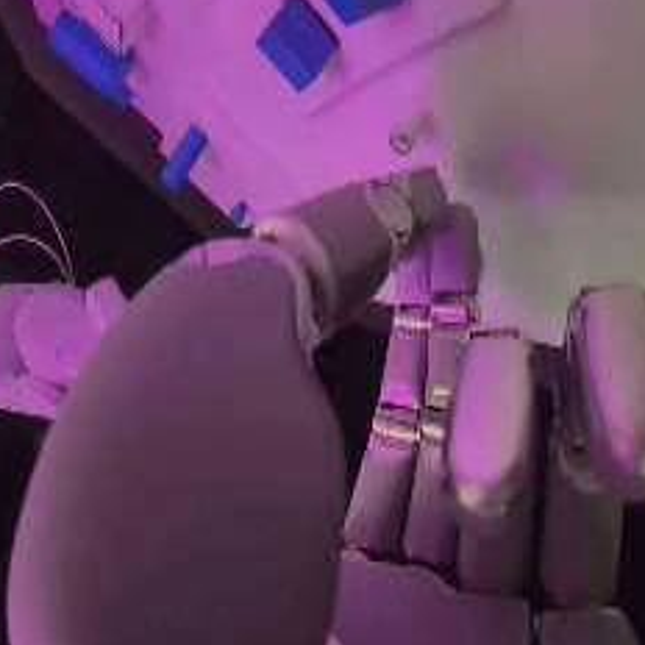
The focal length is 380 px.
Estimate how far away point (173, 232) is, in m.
0.716
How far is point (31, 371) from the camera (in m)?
0.331
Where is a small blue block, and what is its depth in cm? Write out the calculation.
Position in the image: (296, 40)
Edges: (273, 17), (320, 65)
Apparent size = √((320 - 273)² + (65 - 17)²) = 67 px
Physical size ≈ 2.0 cm
Distance from the camera = focal length · physical size / apparent size = 380 · 2.0 / 67 = 11.3 cm
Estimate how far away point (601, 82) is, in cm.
7.5
